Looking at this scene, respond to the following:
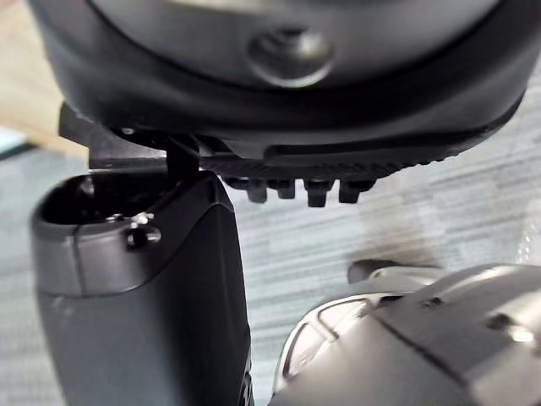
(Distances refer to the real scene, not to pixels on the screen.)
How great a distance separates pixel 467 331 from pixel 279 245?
56.1cm

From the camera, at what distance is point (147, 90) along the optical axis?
46mm

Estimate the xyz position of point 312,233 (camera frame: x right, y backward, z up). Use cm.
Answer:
(8.6, -60.0, -6.3)

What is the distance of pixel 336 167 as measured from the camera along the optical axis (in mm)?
76

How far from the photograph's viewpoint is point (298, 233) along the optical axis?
607 mm

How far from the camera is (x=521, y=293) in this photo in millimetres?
73

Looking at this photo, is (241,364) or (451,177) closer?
(241,364)

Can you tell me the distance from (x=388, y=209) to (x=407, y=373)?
1.748ft

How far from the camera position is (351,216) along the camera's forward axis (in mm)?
580

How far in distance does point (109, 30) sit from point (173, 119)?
16mm

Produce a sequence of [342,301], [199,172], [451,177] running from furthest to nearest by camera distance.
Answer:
[451,177], [342,301], [199,172]

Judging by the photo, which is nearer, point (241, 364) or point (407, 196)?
point (241, 364)

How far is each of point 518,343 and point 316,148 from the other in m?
0.086

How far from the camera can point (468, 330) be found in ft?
0.205

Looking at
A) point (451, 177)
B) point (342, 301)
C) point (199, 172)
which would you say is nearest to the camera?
point (199, 172)

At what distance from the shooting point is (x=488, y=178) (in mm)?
523

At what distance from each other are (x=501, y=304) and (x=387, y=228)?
1.736 ft

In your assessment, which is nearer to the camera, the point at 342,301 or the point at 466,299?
the point at 466,299

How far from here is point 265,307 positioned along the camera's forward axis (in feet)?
2.059

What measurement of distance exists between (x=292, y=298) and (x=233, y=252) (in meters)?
0.579

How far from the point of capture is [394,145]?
63 mm

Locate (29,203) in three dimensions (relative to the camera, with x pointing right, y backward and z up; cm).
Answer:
(-75.7, -77.8, 0.8)

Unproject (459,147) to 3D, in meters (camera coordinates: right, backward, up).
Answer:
(0.048, -0.067, 0.015)
